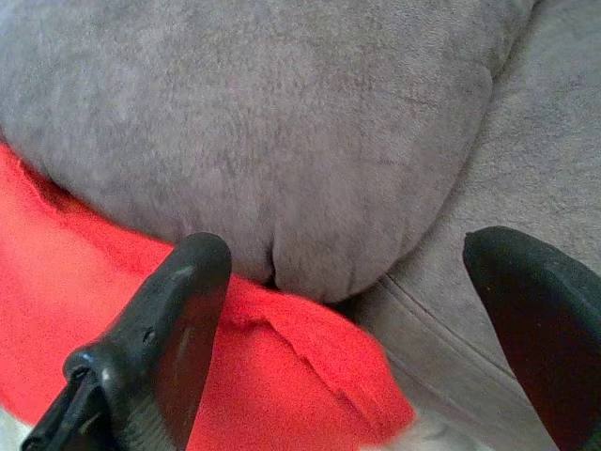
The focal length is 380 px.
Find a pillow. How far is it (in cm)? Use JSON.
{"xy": [301, 131], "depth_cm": 12.7}
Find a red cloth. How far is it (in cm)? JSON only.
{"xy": [299, 380], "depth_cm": 10.0}
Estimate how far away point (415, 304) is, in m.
0.181
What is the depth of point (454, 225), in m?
0.176
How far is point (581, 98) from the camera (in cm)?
17.5
